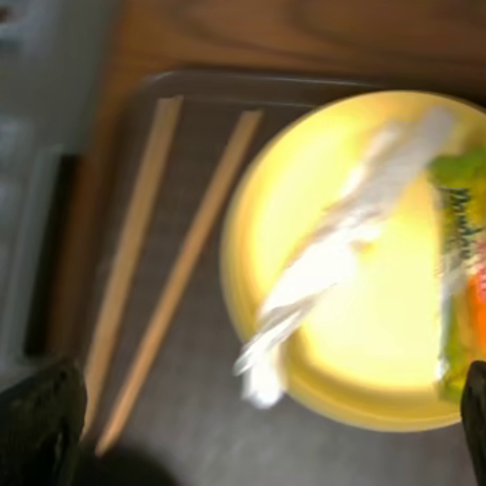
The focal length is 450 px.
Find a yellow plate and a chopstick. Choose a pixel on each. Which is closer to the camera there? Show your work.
Yellow plate: pixel (362, 348), depth ≈ 26.7 cm
Chopstick: pixel (246, 127), depth ≈ 30.8 cm
Depths: 26.7 < 30.8
Answer: yellow plate
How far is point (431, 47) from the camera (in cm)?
28.6
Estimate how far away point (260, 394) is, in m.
0.25
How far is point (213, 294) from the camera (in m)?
0.30
